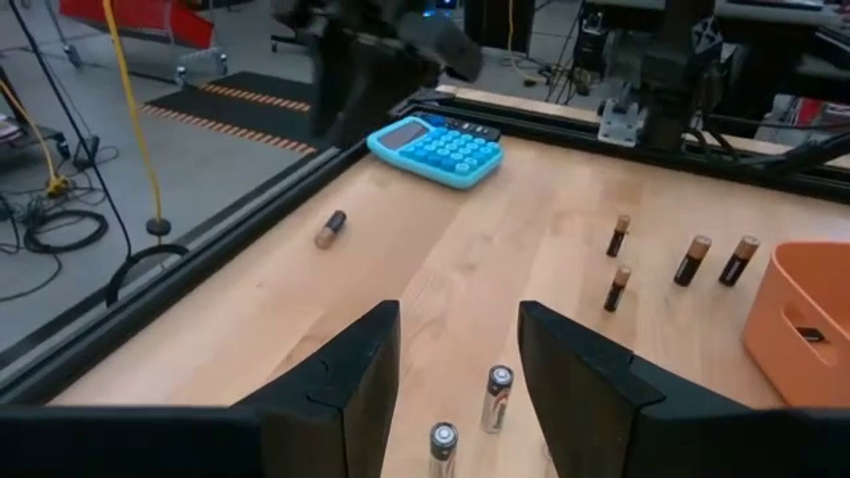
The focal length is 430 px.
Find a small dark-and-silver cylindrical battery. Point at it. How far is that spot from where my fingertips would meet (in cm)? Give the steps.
Where the fingertips would meet: pixel (468, 318), depth: about 11.0 cm
Small dark-and-silver cylindrical battery: pixel (700, 244), depth: about 36.7 cm
Ahead = object depth - fingertip depth = 36.7 - 11.0 = 25.7 cm
Right of the fingertips: about 22.4 cm
Down from the fingertips: about -1.8 cm
Total distance = sqrt(ahead^2 + right^2 + down^2) = sqrt(25.7^2 + 22.4^2 + (-1.8)^2) = 34.1 cm
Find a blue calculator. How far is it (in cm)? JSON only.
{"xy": [438, 146], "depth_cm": 54.3}
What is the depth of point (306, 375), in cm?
6.5
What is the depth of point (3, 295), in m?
1.494
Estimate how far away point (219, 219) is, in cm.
189.3
